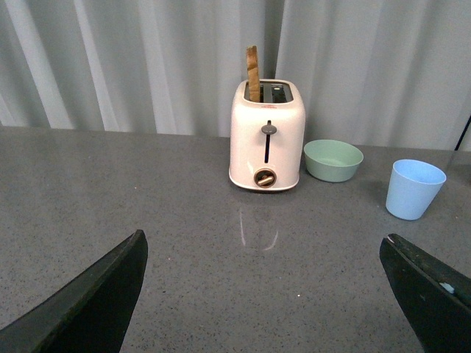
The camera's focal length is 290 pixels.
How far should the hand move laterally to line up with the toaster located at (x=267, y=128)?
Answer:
right by 4.2 cm
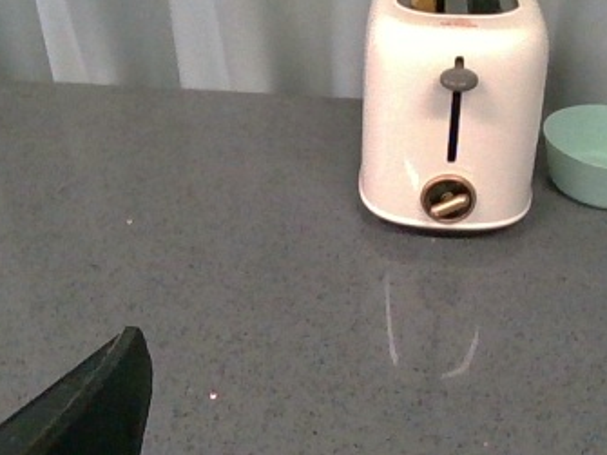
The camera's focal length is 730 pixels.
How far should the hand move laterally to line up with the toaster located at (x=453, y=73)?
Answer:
right by 4.7 cm
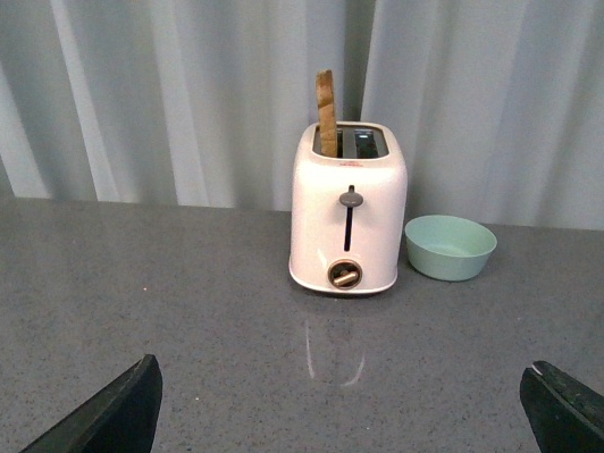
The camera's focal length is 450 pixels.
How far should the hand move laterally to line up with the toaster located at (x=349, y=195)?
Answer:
right by 4.4 cm
